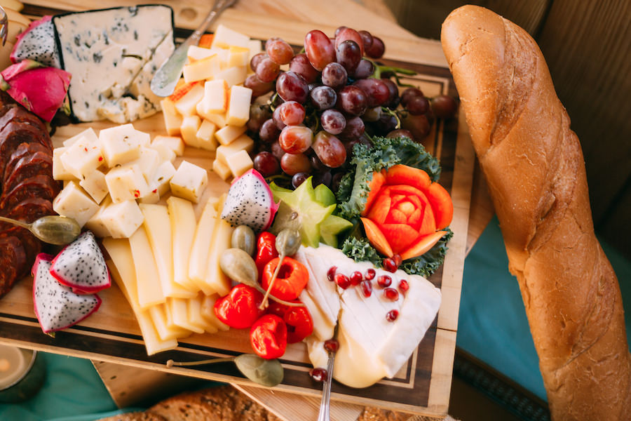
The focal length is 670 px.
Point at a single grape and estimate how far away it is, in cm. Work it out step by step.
Pixel: (319, 49)
Edges: (313, 30), (324, 67)
Span in the image = √((324 − 313)² + (67 − 30)²) = 39 px
Physical span ≈ 2.3 cm
Depth = focal length × physical span ÷ span in the image = 670 × 2.3 ÷ 39 = 39.5 cm
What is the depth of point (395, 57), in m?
0.496
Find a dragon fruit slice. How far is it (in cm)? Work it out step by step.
Pixel: (57, 299)
Edges: (33, 265), (77, 323)
Span in the image = √((77 − 33)² + (323 − 265)²) = 73 px
Physical span ≈ 4.0 cm
Depth = focal length × physical span ÷ span in the image = 670 × 4.0 ÷ 73 = 36.7 cm
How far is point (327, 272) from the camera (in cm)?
38.4
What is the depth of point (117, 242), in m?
0.396
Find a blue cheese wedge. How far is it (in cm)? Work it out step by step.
Pixel: (114, 59)
Edges: (87, 120), (137, 6)
Span in the image = √((137 − 87)² + (120 − 6)²) = 124 px
Physical span ≈ 8.3 cm
Depth = focal length × physical span ÷ span in the image = 670 × 8.3 ÷ 124 = 44.8 cm
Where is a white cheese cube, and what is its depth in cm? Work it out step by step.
Pixel: (75, 203)
Edges: (59, 194), (92, 215)
Span in the image = √((92 − 59)² + (215 − 194)²) = 39 px
Physical span ≈ 2.3 cm
Depth = focal length × physical span ÷ span in the image = 670 × 2.3 ÷ 39 = 39.5 cm
